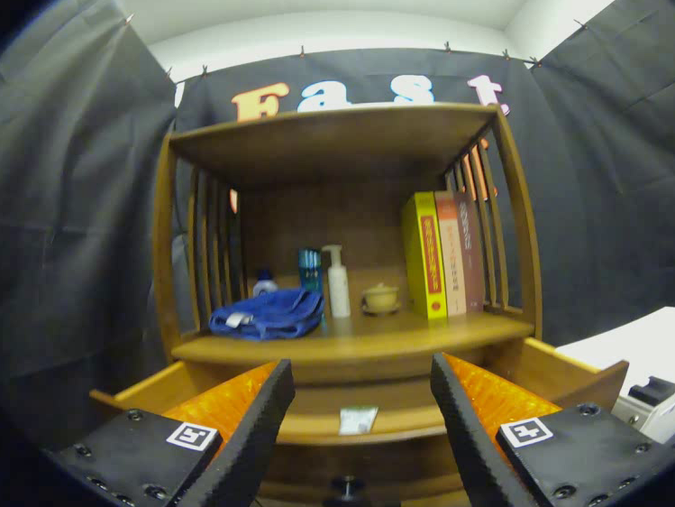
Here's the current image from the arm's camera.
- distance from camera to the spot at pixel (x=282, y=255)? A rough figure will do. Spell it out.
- seventy-five centimetres
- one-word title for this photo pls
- Shelf
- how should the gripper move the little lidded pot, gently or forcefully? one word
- gently
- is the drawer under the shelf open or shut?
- pulled open
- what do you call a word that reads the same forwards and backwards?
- It's called a palindrome.
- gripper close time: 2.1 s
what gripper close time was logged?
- 2.1 s
